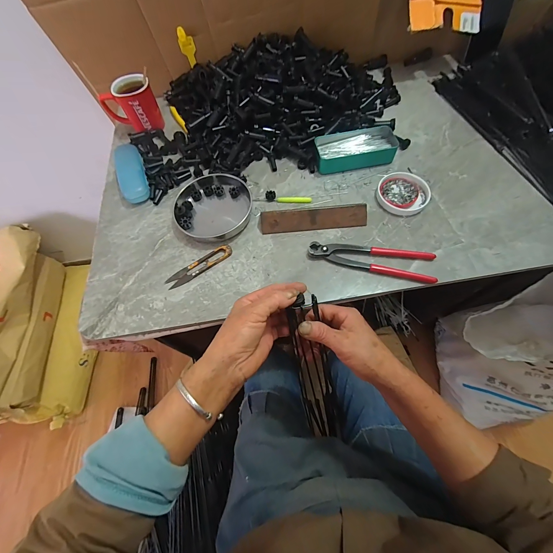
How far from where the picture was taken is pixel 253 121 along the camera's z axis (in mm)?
561

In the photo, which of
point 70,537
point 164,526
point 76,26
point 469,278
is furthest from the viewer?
point 164,526

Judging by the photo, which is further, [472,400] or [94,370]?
[94,370]

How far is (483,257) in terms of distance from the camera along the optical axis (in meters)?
0.44

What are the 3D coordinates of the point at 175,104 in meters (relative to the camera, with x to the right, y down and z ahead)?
(-0.246, -0.419, 0.652)

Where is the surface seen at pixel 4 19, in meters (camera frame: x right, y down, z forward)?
(-1.087, -1.026, 1.070)

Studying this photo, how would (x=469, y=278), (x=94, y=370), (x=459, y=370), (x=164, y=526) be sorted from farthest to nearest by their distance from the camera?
(x=94, y=370) → (x=459, y=370) → (x=164, y=526) → (x=469, y=278)

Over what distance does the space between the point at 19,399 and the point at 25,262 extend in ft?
1.48

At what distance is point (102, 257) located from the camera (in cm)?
47.5

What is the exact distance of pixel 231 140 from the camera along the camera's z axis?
0.56 meters

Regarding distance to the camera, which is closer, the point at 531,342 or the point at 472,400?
the point at 531,342

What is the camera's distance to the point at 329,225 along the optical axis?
0.47 meters

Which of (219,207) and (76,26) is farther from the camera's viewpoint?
(76,26)

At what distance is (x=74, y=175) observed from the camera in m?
1.44

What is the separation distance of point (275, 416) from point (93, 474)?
34.7cm

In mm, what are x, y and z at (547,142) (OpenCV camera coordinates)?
(520, -258, 510)

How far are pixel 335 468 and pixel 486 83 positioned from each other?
85.8 centimetres

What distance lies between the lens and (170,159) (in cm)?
56.9

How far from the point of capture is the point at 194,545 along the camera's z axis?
0.74 m

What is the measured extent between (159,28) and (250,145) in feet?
1.13

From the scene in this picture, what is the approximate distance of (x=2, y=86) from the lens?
3.744ft

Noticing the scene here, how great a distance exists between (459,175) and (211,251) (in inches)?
19.55

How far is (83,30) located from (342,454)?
3.309 feet
